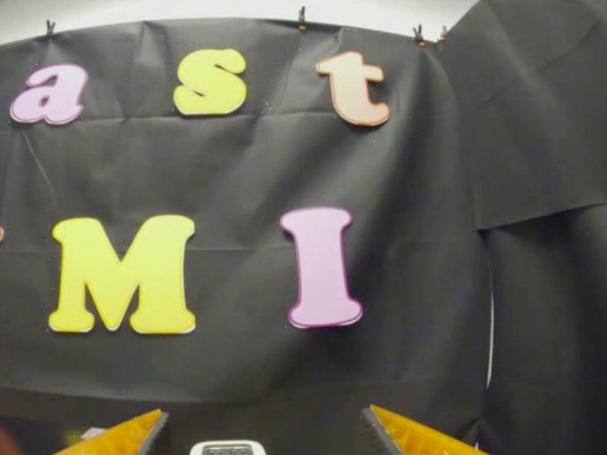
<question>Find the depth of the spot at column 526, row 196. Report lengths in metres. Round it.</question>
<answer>Around 0.76 m.</answer>
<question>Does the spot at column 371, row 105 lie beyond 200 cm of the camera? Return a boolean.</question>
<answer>False</answer>
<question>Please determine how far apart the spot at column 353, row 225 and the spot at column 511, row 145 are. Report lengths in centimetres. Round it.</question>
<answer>Best guess: 46 cm.</answer>
